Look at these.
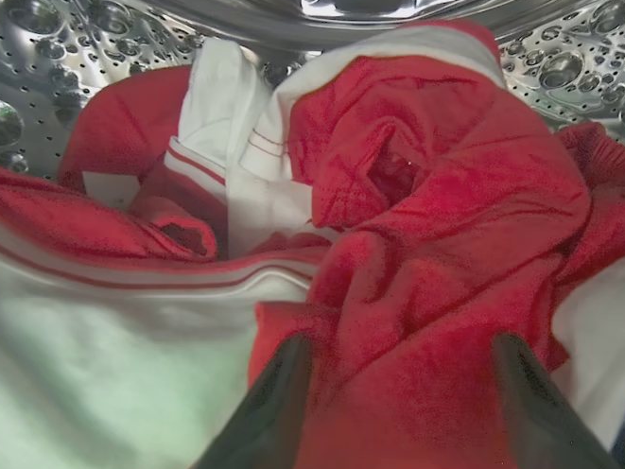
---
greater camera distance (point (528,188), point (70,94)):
point (70,94)
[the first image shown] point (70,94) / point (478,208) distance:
9.0 inches
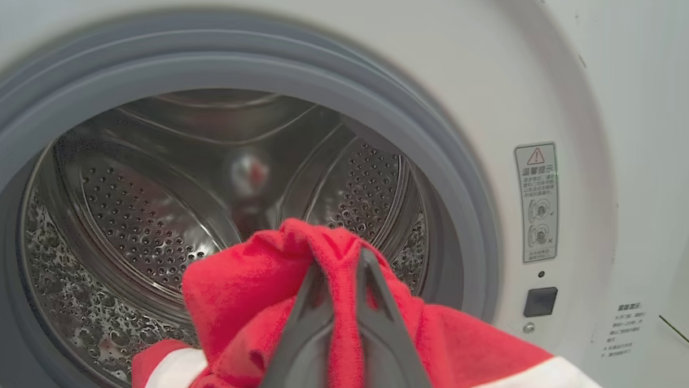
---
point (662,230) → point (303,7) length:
9.6 inches
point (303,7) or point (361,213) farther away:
point (361,213)
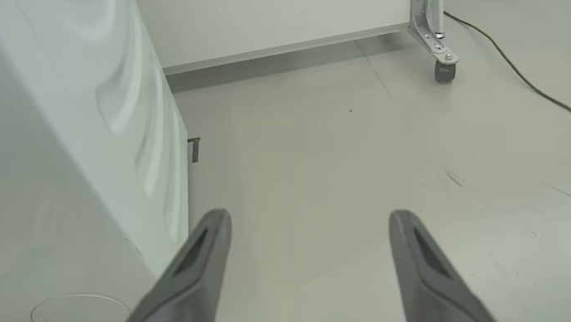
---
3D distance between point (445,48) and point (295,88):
13.4 inches
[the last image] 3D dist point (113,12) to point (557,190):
27.5 inches
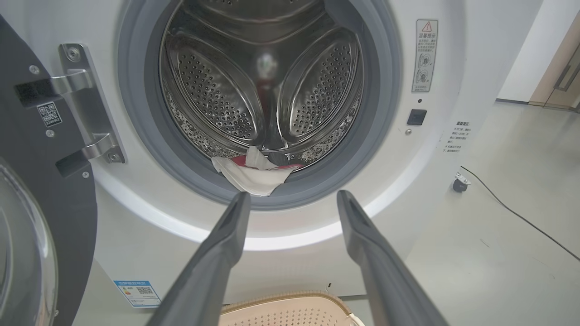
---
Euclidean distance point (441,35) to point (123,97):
13.6 inches
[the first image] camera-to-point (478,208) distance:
5.2 inches
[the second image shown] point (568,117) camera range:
8.1 inches
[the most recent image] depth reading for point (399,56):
9.2 inches
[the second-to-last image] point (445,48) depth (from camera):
35.7 inches
